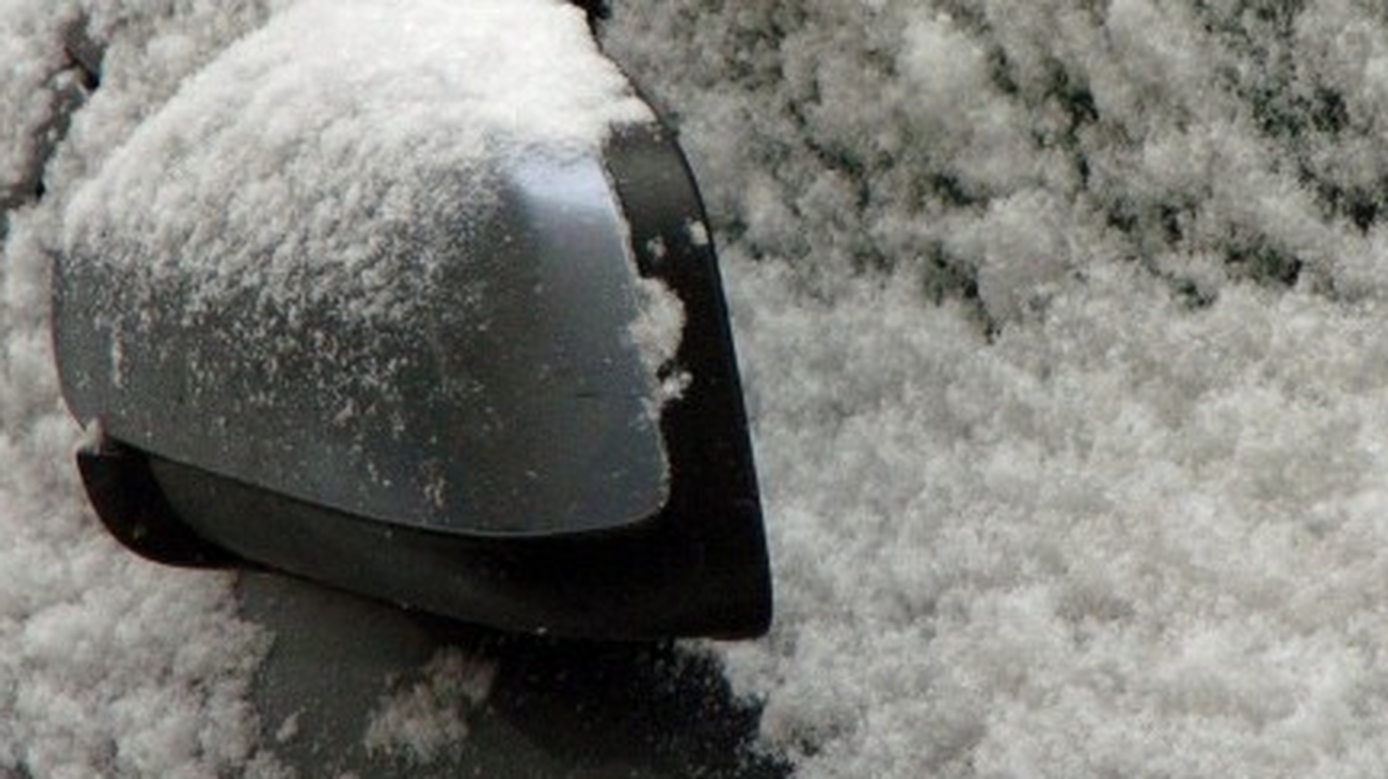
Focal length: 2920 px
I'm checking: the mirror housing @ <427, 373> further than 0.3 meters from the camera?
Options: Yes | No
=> Yes
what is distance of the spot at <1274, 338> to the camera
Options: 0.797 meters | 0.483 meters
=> 0.797 meters
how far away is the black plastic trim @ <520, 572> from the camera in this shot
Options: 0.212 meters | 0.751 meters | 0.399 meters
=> 0.751 meters
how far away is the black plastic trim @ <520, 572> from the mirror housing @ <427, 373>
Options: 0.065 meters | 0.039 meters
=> 0.065 meters
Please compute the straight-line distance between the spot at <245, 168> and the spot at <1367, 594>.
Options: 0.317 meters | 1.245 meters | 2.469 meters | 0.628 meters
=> 0.317 meters
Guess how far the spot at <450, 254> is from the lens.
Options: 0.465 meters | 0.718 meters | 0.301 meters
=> 0.718 meters
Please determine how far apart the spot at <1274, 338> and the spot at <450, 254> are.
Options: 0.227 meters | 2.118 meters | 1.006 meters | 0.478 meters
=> 0.227 meters
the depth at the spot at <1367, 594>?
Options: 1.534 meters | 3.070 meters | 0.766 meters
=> 0.766 meters
